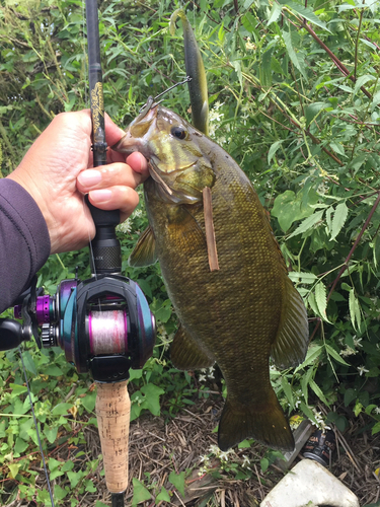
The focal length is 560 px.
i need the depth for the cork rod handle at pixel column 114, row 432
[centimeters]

40.9 cm

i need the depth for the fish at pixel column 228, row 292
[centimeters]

37.6 cm

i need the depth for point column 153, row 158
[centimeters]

37.7 cm

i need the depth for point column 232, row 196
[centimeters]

36.3 cm

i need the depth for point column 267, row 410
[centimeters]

39.9 cm

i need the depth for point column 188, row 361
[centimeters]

40.4 cm

